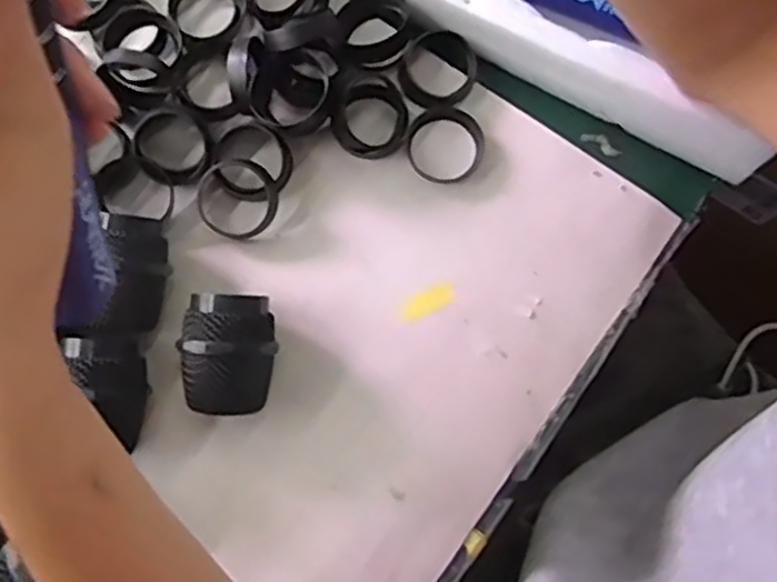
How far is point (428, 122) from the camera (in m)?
0.429
